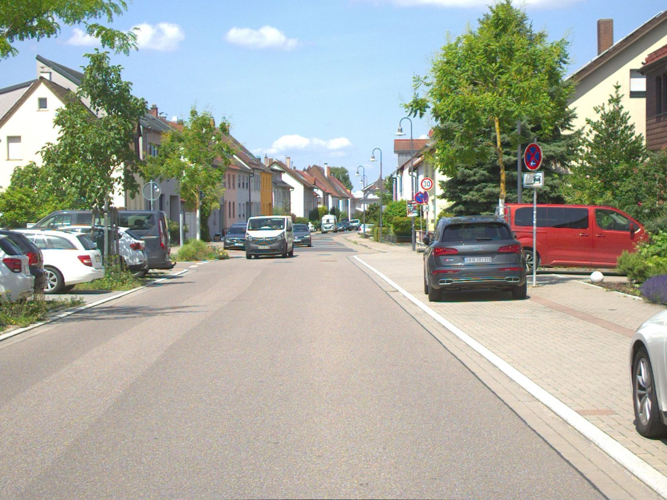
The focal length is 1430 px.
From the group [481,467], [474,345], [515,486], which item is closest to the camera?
[515,486]

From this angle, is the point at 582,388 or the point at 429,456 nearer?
the point at 429,456

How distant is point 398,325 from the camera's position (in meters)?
21.6

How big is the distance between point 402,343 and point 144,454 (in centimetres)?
909

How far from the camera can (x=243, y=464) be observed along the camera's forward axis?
9079mm

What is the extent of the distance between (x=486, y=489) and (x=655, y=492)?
38.9 inches

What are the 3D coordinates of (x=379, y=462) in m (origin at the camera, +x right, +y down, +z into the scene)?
(0.30, 1.36, 9.20)

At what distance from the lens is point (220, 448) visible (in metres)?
9.79

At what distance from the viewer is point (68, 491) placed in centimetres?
820

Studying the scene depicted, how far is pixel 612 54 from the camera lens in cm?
7297

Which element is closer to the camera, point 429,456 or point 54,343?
point 429,456

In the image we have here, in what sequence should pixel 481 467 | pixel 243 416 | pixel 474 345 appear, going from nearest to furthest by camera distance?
1. pixel 481 467
2. pixel 243 416
3. pixel 474 345

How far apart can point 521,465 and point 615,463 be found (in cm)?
61

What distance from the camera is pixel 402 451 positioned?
9706mm

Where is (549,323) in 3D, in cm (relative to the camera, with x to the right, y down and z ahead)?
(326, 110, 2154)

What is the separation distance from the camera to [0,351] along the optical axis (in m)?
18.0

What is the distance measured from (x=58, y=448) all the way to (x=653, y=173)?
33.2 meters

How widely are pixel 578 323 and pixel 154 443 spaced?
12463 millimetres

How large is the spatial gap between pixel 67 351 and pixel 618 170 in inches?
1154

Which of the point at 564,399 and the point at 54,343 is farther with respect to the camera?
the point at 54,343

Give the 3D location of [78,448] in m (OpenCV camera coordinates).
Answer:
(-1.75, 1.36, 9.82)

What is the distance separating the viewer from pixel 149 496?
26.8 feet

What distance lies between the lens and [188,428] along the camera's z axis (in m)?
10.8
